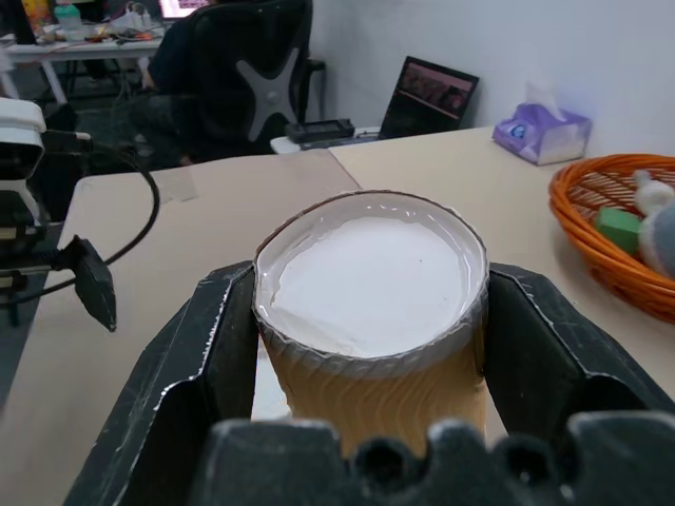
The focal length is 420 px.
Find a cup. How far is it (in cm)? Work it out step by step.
Position in the image: (371, 297)
Endpoints: (258, 323), (483, 323)
Size in the image = 483 − 258 = 225 px
Real size ≈ 4.6 cm
Depth = focal length × real size ÷ size in the image = 420 × 4.6 ÷ 225 = 8.6 cm
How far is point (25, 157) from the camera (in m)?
0.217
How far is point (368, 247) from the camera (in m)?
0.107
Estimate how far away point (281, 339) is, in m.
0.083
